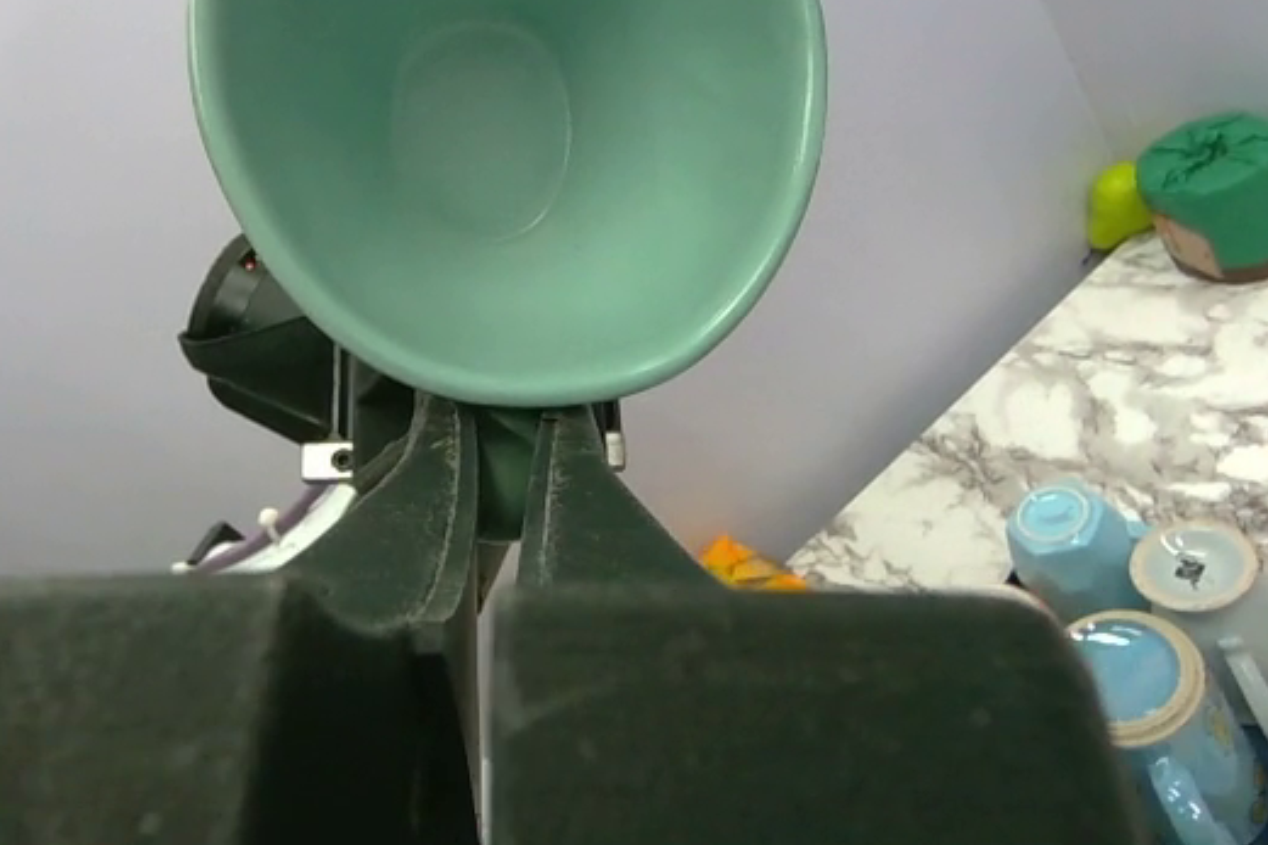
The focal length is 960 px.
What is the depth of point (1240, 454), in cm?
70.3
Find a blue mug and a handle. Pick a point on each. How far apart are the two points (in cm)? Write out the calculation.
Blue mug: at (1069, 539), depth ~ 60.4 cm
Handle: at (1264, 704), depth ~ 52.7 cm
Gap in the image plane ~ 9.9 cm
Depth gap = 60.4 - 52.7 = 7.7 cm
Total distance = sqrt(gap in the image plane**2 + depth gap**2) = sqrt(9.9**2 + 7.7**2) = 12.5 cm
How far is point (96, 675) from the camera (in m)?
0.032
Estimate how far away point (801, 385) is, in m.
0.909
